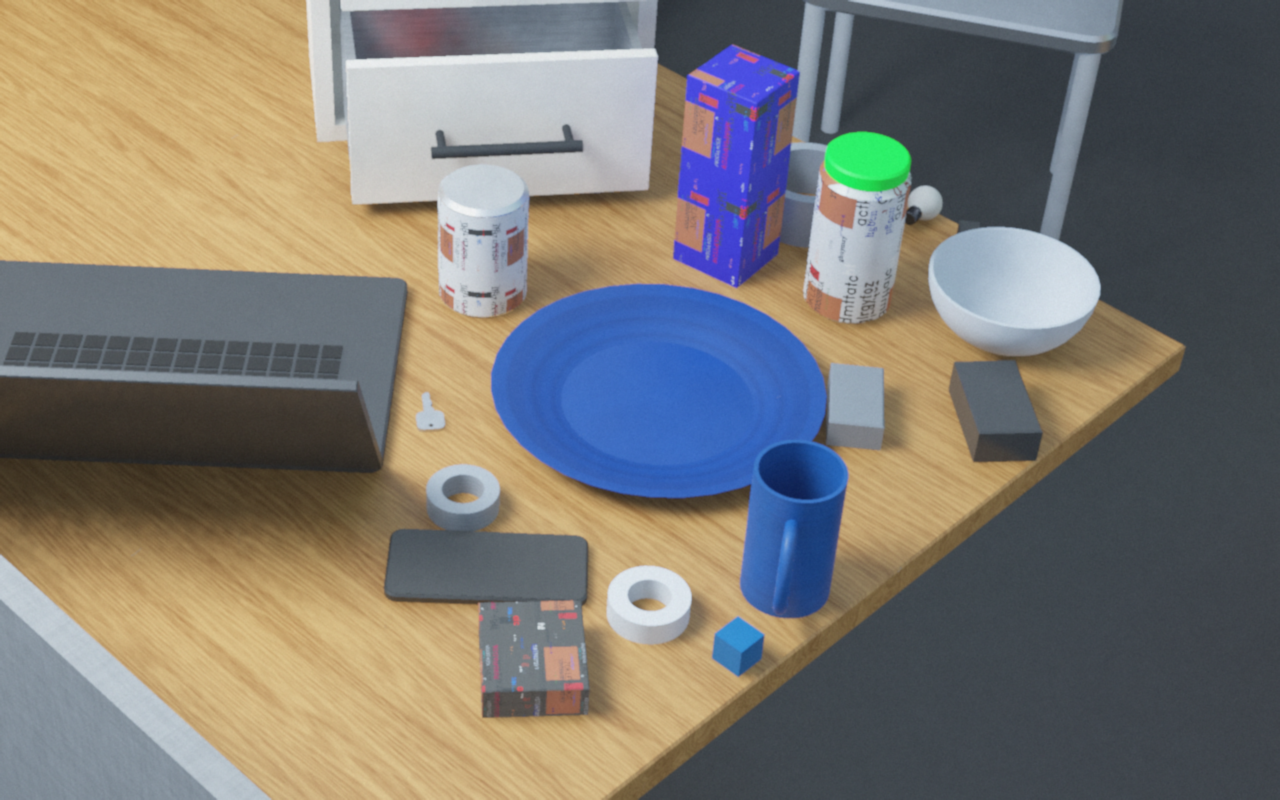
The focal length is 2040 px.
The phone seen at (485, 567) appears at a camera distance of 4.8 feet.
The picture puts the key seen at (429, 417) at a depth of 5.3 feet.
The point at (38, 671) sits 3.9 feet from the camera.
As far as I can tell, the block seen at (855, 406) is 5.3 feet from the camera.
